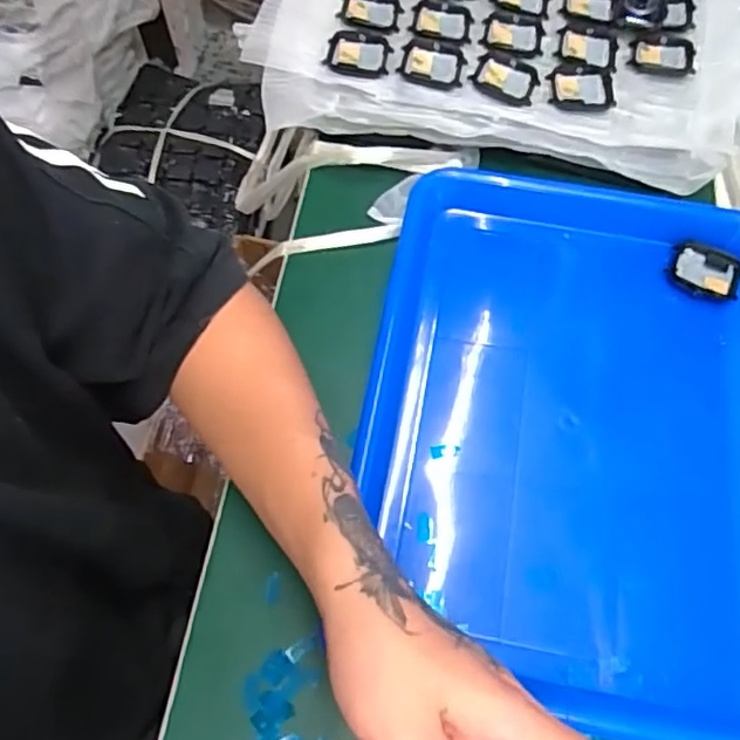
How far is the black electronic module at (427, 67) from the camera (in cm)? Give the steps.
Edge pixels: (402, 57), (461, 72)
Actual size ≈ 4.5 cm
Apparent size = √((461 − 402)² + (72 − 57)²) = 61 px
Focal length ≈ 660 px
Depth = focal length × actual size / apparent size = 660 × 4.5 / 61 = 48.7 cm
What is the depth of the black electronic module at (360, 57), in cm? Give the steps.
Edge pixels: (324, 58), (388, 58)
Actual size ≈ 4.7 cm
Apparent size = 388 − 324 = 64 px
Depth = focal length × actual size / apparent size = 660 × 4.7 / 64 = 48.5 cm
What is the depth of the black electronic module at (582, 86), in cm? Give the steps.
Edge pixels: (551, 89), (613, 89)
Actual size ≈ 4.5 cm
Apparent size = 613 − 551 = 62 px
Depth = focal length × actual size / apparent size = 660 × 4.5 / 62 = 47.9 cm
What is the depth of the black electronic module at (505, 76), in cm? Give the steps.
Edge pixels: (476, 68), (533, 90)
Actual size ≈ 4.5 cm
Apparent size = √((533 − 476)² + (90 − 68)²) = 61 px
Depth = focal length × actual size / apparent size = 660 × 4.5 / 61 = 48.7 cm
